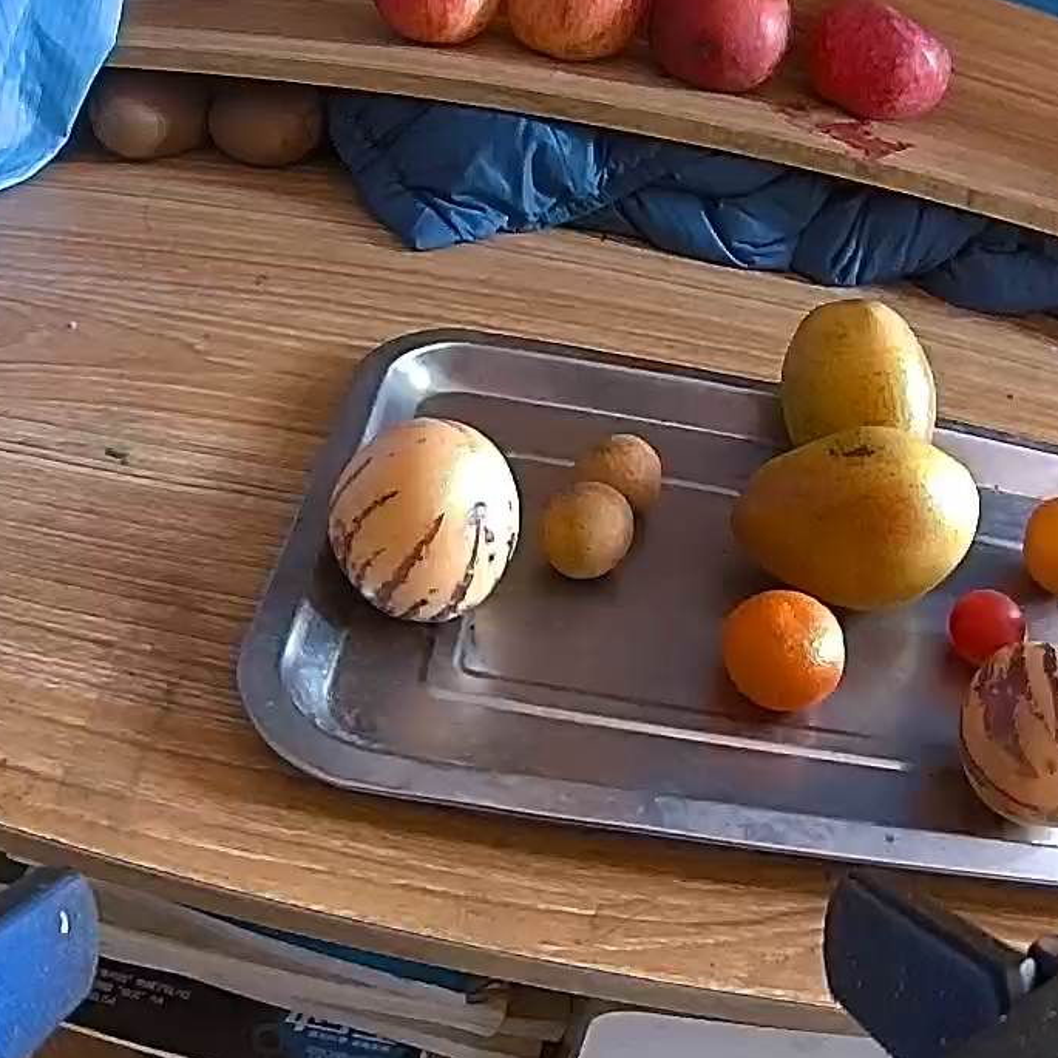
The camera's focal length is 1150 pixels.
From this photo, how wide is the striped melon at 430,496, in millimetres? Roughly 51 millimetres.
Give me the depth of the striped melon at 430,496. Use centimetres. The depth is 28.8 centimetres.
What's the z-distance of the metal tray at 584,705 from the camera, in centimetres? Somewhere near 30.5 centimetres.
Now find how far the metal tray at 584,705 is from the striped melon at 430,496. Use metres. roughly 0.070 metres
